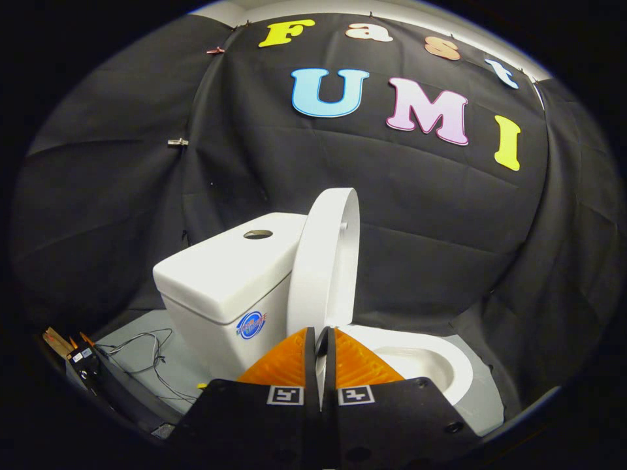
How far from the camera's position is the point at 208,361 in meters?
0.242

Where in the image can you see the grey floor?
(131, 349)

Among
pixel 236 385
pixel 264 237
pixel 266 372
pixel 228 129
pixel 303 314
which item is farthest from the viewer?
pixel 228 129

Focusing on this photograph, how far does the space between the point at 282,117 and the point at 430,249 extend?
88.7 cm

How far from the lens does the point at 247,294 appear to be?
19.7 centimetres

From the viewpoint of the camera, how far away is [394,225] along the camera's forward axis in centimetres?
82.2

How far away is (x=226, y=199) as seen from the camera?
2.982 ft

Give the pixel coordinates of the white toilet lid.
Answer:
[324, 261]

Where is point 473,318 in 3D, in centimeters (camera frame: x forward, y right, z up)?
(95.6, 99.6, -59.1)

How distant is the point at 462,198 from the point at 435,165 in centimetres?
19.7

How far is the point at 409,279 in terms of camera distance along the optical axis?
89.6 cm

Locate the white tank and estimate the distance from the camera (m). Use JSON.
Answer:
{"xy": [225, 274], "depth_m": 0.200}

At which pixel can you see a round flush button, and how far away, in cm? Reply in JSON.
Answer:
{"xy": [258, 233], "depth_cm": 33.7}

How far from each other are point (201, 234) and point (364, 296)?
34.94 inches

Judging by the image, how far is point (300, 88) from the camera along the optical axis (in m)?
0.698

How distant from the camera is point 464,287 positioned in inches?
34.33

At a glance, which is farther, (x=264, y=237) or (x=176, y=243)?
(x=176, y=243)

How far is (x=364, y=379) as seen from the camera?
0.246ft

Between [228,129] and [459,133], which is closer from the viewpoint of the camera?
[459,133]

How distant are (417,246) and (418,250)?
1.02 inches

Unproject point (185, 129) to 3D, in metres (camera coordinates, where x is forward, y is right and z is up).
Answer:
(0.750, -0.605, 0.571)
